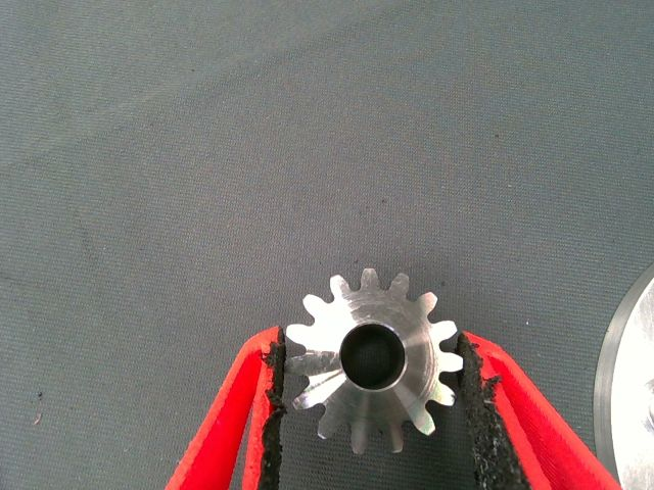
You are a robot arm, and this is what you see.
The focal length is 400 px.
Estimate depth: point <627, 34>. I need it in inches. 5.7 in
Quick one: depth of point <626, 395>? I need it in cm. 10.6 cm
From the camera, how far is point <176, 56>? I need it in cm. 14.3 cm
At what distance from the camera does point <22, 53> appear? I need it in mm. 144 mm
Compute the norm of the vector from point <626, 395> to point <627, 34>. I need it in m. 0.128 m
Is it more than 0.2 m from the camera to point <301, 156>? nope
